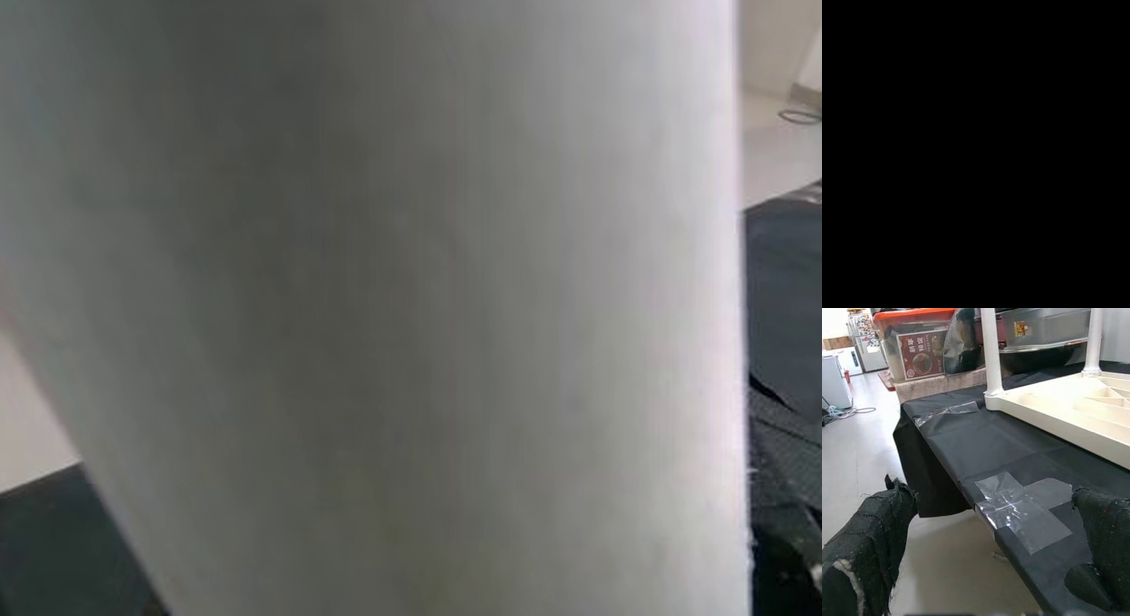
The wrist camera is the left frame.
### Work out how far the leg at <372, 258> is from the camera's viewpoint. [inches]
I'd say 1.9 in.

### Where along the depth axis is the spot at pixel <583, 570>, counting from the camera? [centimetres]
The spot at pixel <583, 570> sits about 5.9 cm away.

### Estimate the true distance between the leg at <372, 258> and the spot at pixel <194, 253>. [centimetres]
approx 1.2 cm

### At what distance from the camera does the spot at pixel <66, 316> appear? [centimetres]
I'd estimate 5.4 cm.

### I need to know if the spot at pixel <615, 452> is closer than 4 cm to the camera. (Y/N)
N

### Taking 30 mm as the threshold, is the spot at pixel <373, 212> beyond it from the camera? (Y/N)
Y

